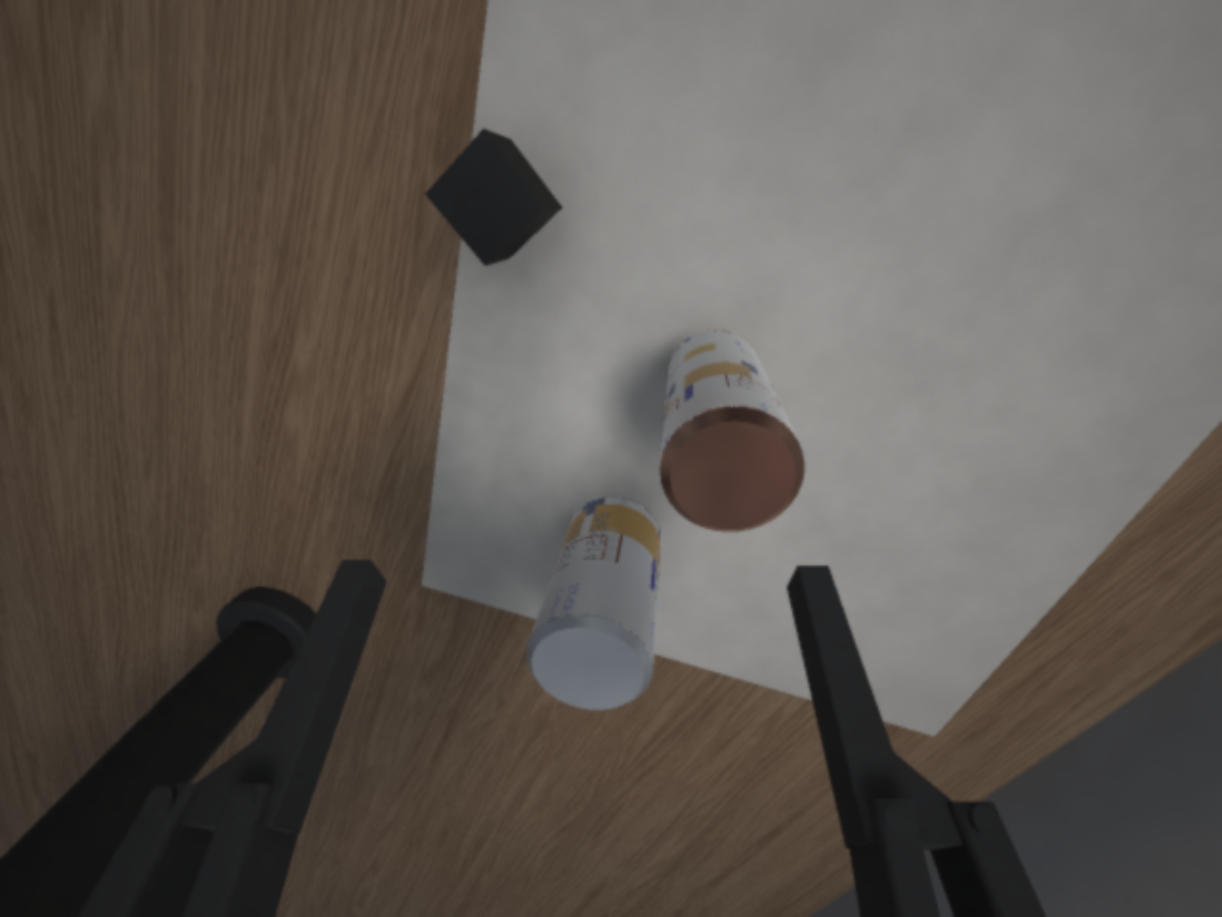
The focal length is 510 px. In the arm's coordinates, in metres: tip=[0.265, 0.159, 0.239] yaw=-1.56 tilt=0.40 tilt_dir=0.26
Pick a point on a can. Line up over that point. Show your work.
Can: pixel (726, 436)
Spot straight below the gripper: (641, 359)
Error right in the image ≈ 0.039 m
Error up in the image ≈ 0.011 m (measured in the arm's xy plane; from this camera angle, the point appears below the landing spot)
Image right, in the arm's axes = (cos(yaw), sin(yaw)) = (cos(-1.56), sin(-1.56)) = (0.011, -1.000)
Image up, in the arm's axes = (-sin(yaw), cos(yaw)) = (1.000, 0.011)
Move = error right × image right + error up × image up = 0.039 × (0.011, -1.000) + 0.011 × (1.000, 0.011) = (0.011, -0.039) m
Target = tip + move = (0.265, 0.159) + (0.011, -0.039) = (0.276, 0.120) m
Distance to move = √(0.011² + (-0.039)²) = 0.041 m
Already lined up (within 0.02 m)? 0.041 ≥ 0.02, so no
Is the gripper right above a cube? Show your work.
Cube: pixel (493, 197)
Spot straight below the gripper: (641, 359)
Error right in the image ≈ -0.069 m
Error up in the image ≈ 0.088 m
Image right, in the arm's axes = (cos(yaw), sin(yaw)) = (cos(-1.56), sin(-1.56)) = (0.011, -1.000)
Image up, in the arm's axes = (-sin(yaw), cos(yaw)) = (1.000, 0.011)
Move = error right × image right + error up × image up = -0.069 × (0.011, -1.000) + 0.088 × (1.000, 0.011) = (0.087, 0.070) m
Target = tip + move = (0.265, 0.159) + (0.087, 0.070) = (0.352, 0.229) m
Distance to move = √(0.087² + 0.070²) = 0.112 m
Lined up (within 0.02 m)? 0.112 ≥ 0.02, so no
